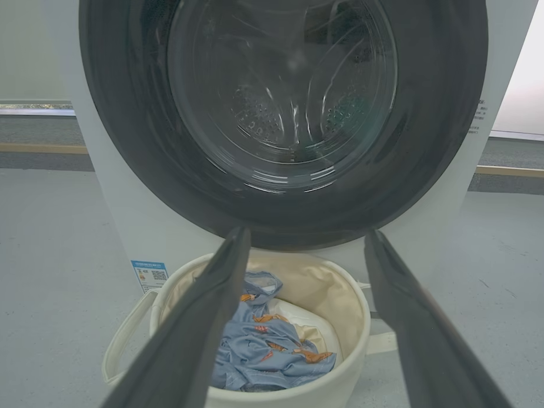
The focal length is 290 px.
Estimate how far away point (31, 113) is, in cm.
112.5
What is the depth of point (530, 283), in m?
0.77
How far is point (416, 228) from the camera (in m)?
0.50
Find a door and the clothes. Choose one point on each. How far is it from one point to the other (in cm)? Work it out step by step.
Door: at (134, 146), depth ≈ 39.1 cm
Clothes: at (269, 353), depth ≈ 35.1 cm
Offset in the image plane ≈ 32.1 cm
Depth offset = 39.1 − 35.1 = 4.0 cm
Total distance = √(offset in the image plane² + depth offset²) = √(32.1² + 4.0²) = 32.3 cm
